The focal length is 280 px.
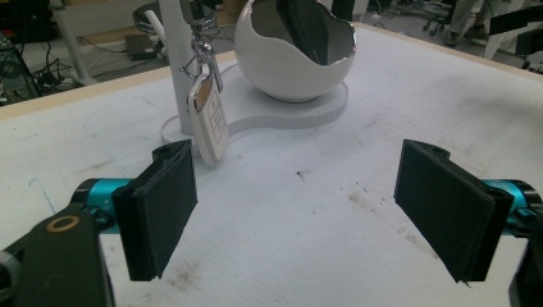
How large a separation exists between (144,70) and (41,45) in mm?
932

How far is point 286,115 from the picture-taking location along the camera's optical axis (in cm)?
30.0

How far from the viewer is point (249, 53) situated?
27.8 cm

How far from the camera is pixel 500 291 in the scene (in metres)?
0.179

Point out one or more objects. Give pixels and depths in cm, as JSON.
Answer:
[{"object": "white mat", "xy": [307, 211], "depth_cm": 21.9}, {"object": "white bowl", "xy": [288, 63], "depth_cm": 26.4}]

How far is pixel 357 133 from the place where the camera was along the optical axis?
30.8cm

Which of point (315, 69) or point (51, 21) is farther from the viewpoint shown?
point (51, 21)

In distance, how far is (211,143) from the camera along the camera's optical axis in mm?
220

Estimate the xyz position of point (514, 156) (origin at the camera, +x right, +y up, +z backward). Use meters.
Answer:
(0.259, -0.003, -0.295)

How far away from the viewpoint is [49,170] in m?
0.234

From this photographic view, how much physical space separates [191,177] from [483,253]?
9.0 cm

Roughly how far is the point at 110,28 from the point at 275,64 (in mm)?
1672

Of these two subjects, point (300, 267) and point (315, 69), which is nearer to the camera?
point (300, 267)

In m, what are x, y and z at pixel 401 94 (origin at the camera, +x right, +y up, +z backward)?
(0.184, 0.085, -0.394)

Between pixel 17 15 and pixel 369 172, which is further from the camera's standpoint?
pixel 17 15

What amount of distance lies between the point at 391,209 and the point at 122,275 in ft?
0.656

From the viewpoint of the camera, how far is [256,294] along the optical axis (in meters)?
0.167

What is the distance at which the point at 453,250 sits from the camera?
0.249 ft
